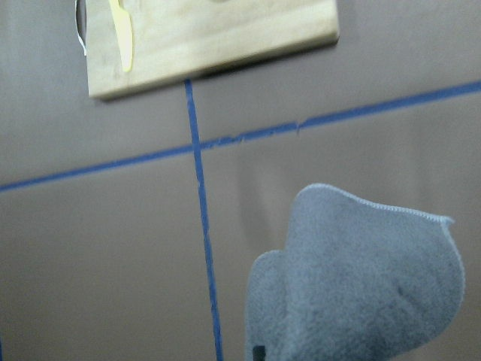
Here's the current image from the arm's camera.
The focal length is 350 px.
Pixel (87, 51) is 16 millimetres above the work surface.
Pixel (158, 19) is 16 millimetres above the work surface.
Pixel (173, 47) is 15 millimetres above the work surface.
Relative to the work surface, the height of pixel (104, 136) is 0 millimetres.
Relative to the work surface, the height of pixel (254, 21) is 15 millimetres.
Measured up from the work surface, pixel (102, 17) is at 16 millimetres.
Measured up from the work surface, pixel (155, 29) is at 16 millimetres.
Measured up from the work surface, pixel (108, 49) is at 16 millimetres.
